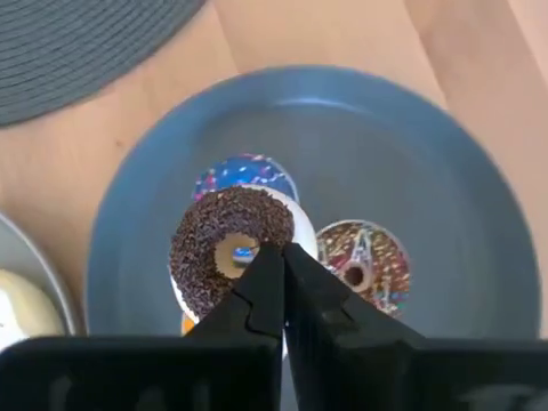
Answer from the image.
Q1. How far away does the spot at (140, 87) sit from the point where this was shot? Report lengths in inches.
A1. The camera is 7.6 in from the spot at (140, 87).

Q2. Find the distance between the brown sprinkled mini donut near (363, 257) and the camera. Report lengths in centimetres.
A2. 16.5 cm from the camera.

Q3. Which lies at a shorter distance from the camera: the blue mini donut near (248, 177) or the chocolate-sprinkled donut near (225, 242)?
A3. The chocolate-sprinkled donut is closer to the camera.

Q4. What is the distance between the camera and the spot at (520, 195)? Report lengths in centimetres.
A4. Looks like 18.5 cm.

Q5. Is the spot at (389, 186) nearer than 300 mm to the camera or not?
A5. Yes

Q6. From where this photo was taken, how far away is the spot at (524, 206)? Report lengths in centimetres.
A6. 18.4 cm or so.

